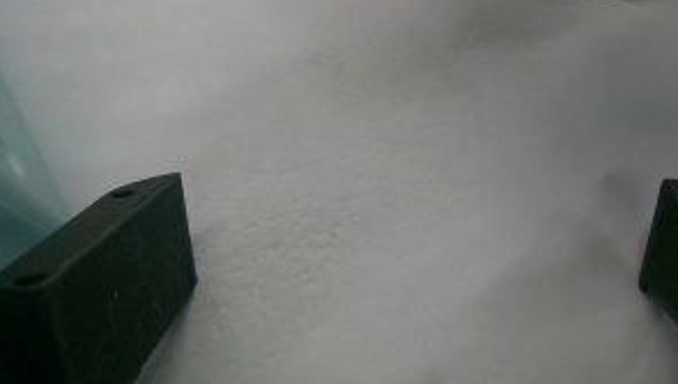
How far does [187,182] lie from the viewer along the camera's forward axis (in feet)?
0.36

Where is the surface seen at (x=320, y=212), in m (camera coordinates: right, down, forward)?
(-0.004, 0.004, 0.106)

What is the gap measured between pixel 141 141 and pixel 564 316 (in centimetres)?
9.8

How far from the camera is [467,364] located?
90mm

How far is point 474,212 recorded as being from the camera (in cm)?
10.4

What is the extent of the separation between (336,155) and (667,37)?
0.301 ft

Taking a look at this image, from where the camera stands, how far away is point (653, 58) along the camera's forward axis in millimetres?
120

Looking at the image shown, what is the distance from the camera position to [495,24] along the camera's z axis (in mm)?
127

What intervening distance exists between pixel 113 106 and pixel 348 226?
0.06 metres

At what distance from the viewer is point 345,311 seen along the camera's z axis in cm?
9.6

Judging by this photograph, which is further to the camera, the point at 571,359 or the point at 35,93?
the point at 35,93

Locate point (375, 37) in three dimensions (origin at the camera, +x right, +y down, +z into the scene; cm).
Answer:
(1.0, -3.9, 12.6)

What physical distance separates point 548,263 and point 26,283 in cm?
8.7

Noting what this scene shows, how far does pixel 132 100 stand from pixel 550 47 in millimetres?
102

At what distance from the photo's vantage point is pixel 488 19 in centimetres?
12.8

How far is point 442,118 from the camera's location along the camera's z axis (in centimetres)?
11.5

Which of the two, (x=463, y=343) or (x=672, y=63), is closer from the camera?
(x=463, y=343)

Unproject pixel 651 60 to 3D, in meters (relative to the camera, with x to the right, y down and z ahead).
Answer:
(0.079, -0.033, 0.119)

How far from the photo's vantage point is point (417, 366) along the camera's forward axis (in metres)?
0.09

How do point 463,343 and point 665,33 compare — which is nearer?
point 463,343
